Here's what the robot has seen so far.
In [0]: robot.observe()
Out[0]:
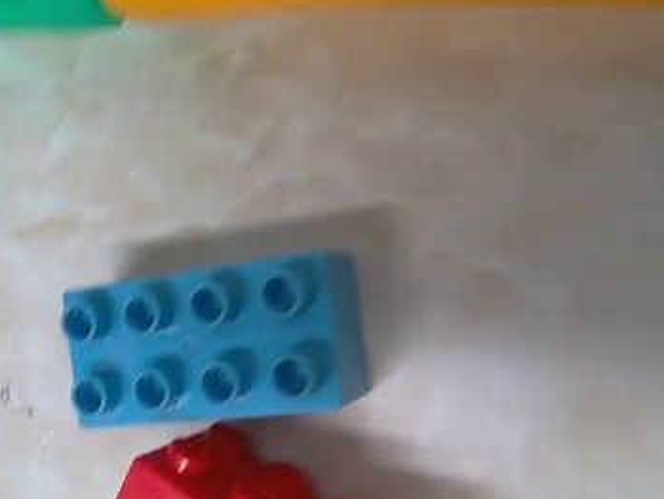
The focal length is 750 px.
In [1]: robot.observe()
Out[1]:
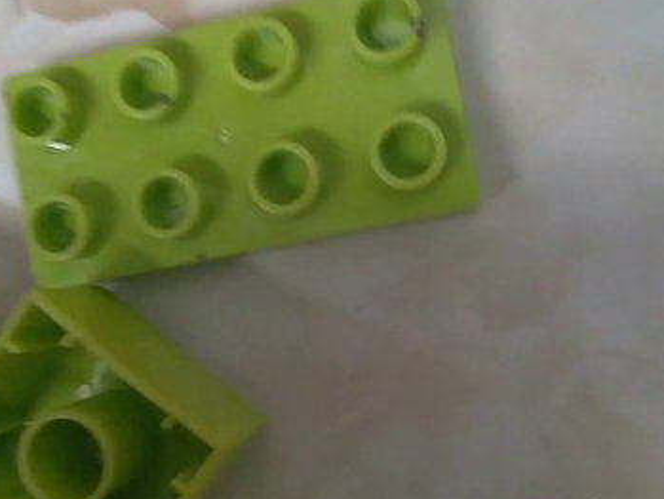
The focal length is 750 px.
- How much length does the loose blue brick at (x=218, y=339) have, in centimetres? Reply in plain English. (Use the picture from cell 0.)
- Physically, the loose blue brick at (x=218, y=339) is about 6.6 cm in length.
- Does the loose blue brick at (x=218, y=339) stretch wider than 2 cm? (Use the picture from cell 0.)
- yes
